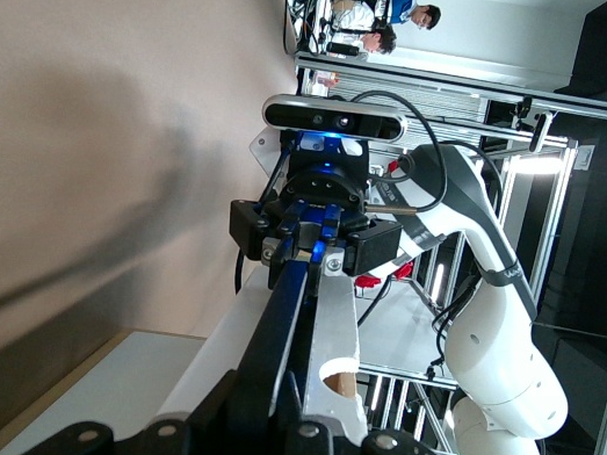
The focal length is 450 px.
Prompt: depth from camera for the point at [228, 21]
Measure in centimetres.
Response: 56.8 centimetres

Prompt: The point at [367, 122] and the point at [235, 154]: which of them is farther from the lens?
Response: the point at [235, 154]

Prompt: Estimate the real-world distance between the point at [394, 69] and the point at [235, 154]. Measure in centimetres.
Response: 76.9 centimetres

